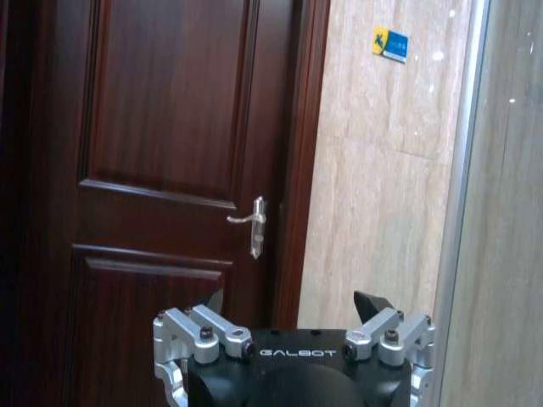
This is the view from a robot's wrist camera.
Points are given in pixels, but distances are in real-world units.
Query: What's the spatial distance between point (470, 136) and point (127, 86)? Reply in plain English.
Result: Roughly 1.062 m in a straight line.
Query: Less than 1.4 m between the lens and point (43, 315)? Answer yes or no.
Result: Yes
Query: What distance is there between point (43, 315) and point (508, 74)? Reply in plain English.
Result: It comes to 1.537 m.
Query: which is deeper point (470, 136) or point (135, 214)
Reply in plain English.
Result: I think point (470, 136).
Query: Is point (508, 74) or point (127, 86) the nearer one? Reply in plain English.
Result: That would be point (127, 86).
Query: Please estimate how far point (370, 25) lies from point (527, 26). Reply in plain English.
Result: Around 0.586 m, point to point.
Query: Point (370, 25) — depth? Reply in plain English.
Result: That's 0.834 m.
